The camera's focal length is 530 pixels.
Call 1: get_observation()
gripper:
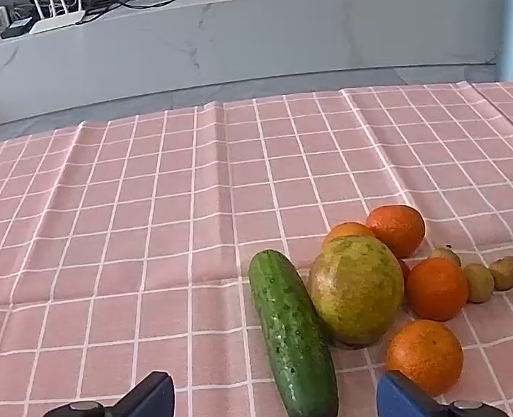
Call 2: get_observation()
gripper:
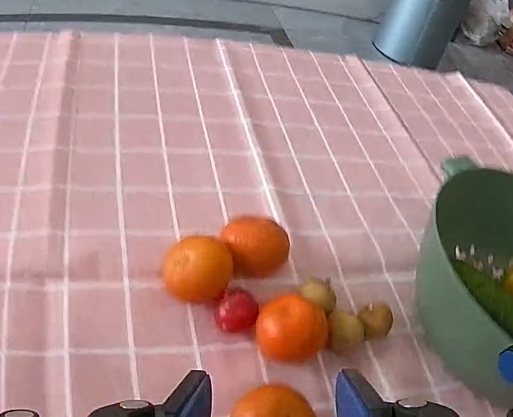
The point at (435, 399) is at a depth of 31.5 centimeters.
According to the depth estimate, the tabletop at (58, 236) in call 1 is 47.0 centimeters from the camera.
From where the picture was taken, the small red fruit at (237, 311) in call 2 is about 30.8 centimeters away.
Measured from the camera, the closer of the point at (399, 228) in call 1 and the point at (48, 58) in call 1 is the point at (399, 228) in call 1.
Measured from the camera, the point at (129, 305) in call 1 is 38.1 centimeters away.
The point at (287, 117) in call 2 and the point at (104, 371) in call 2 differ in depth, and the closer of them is the point at (104, 371) in call 2.
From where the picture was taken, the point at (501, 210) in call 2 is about 39.8 centimeters away.
